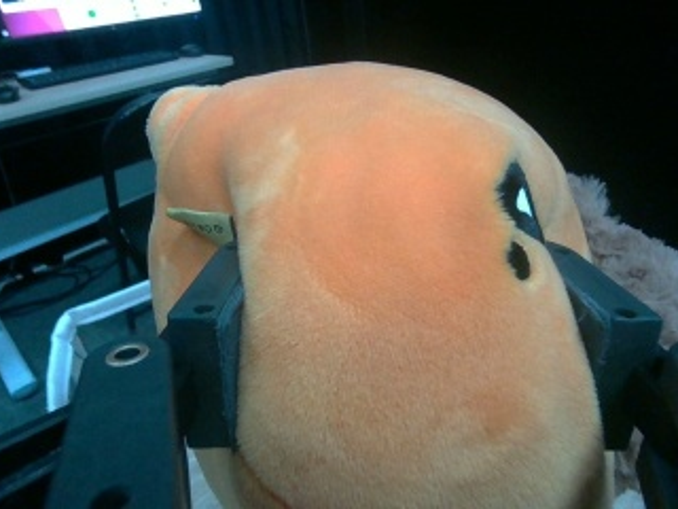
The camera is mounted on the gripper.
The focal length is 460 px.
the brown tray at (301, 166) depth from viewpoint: Not found
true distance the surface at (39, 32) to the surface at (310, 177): 64.5 inches
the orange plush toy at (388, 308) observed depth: 2.9 inches
